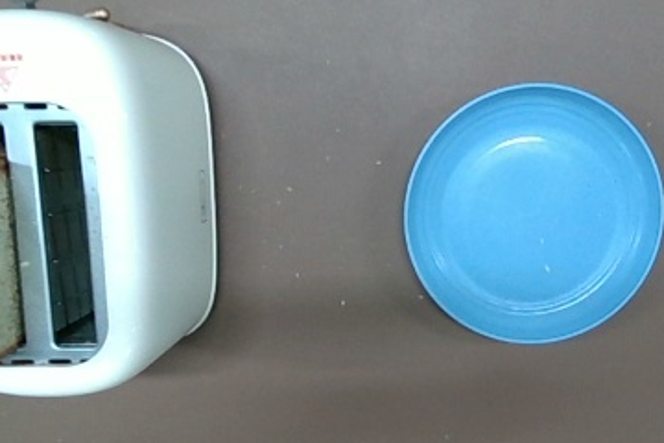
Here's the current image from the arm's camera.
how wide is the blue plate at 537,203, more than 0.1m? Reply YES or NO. YES
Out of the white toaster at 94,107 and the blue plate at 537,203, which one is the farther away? The blue plate
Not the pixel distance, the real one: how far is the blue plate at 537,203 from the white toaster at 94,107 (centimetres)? 32.0cm
